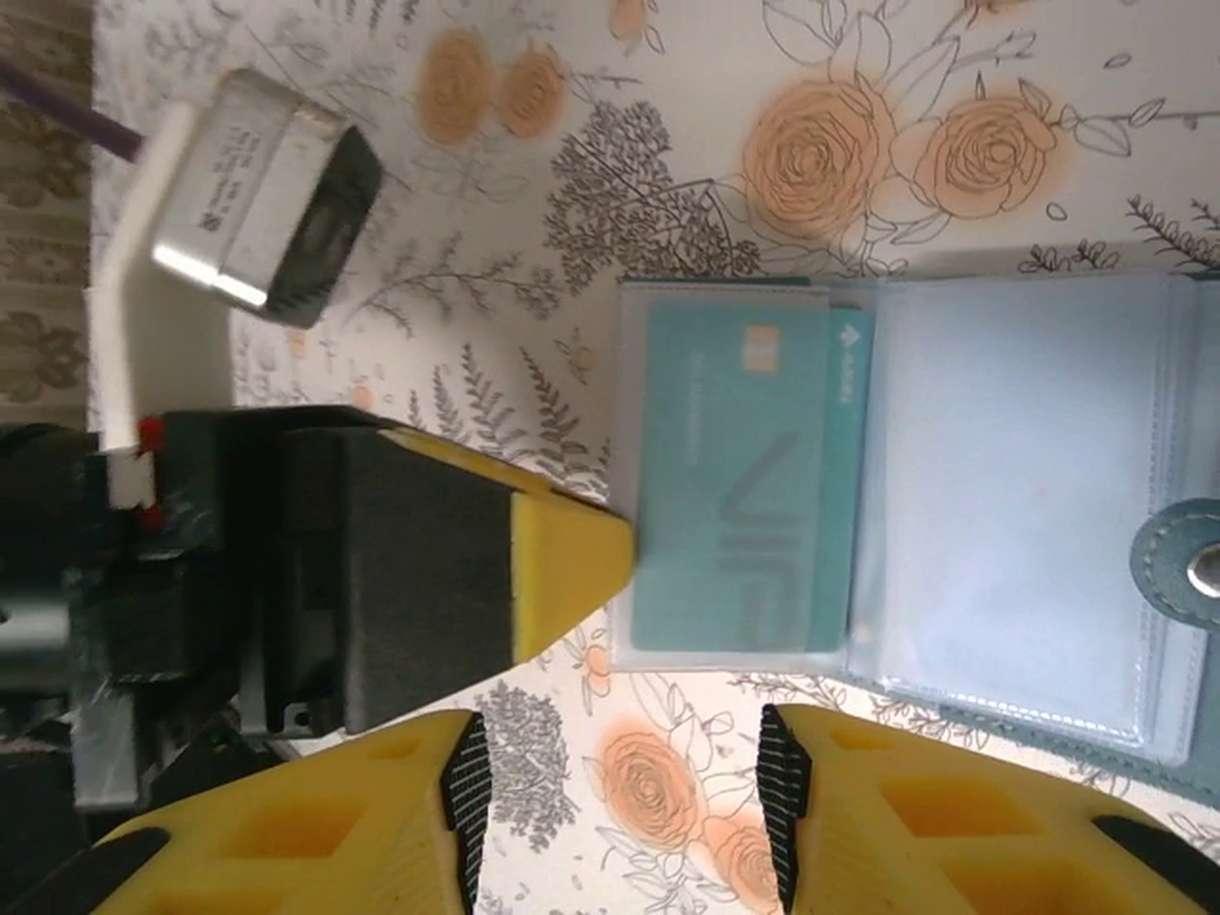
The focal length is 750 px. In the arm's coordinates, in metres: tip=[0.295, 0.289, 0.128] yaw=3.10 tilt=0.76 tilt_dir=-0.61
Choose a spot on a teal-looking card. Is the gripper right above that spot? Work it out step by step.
Teal-looking card: at (734, 477)
Spot straight below the gripper: (898, 583)
Gap right in the picture ≈ -0.034 m
Gap up in the picture ≈ 0.026 m
Picture right, in the arm's axes = (cos(yaw), sin(yaw)) = (cos(3.10), sin(3.10)) = (-0.999, 0.042)
Picture up, in the arm's axes = (-sin(yaw), cos(yaw)) = (-0.042, -0.999)
Move = gap right * picture right + gap up * picture up = -0.034 * (-0.999, 0.042) + 0.026 * (-0.042, -0.999) = (0.033, -0.027) m
New position = tip + move = (0.295, 0.289) + (0.033, -0.027) = (0.328, 0.262) m
Length of the move = sqrt(0.033^2 + (-0.027)^2) = 0.043 m
Lined up (within 0.02 m)? 0.043 >= 0.02, so no
